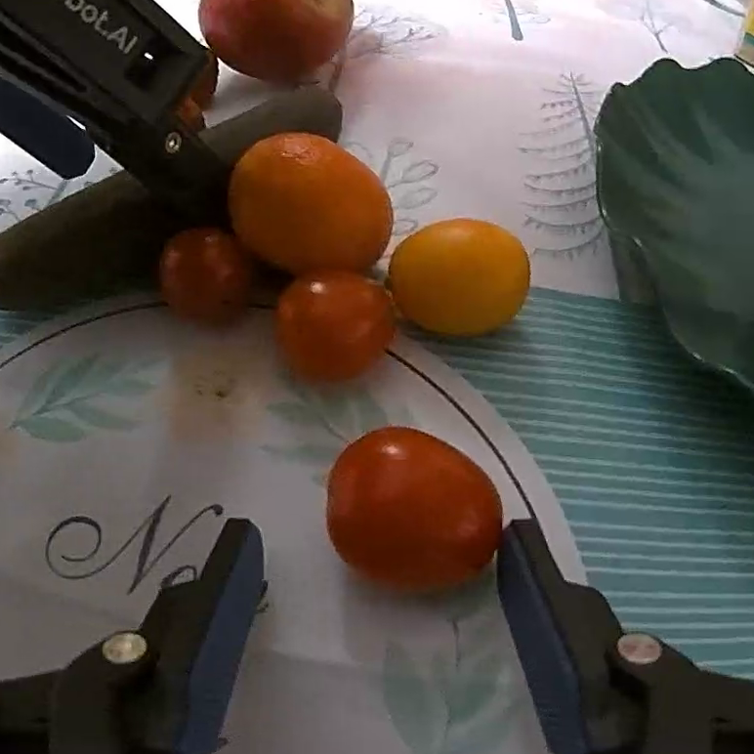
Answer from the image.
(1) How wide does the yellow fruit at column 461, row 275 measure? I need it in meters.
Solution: It's about 0.035 meters across.
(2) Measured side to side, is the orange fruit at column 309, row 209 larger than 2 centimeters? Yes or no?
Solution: Yes.
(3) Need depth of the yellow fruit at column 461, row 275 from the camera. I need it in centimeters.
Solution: 14.1 centimeters.
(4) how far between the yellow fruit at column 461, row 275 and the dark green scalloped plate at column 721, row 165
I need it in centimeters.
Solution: I get 14.8 centimeters.
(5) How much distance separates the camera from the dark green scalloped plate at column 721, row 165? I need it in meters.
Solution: Depth: 0.203 meters.
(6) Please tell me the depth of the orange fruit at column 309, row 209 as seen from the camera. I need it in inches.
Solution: Approximately 5.6 inches.
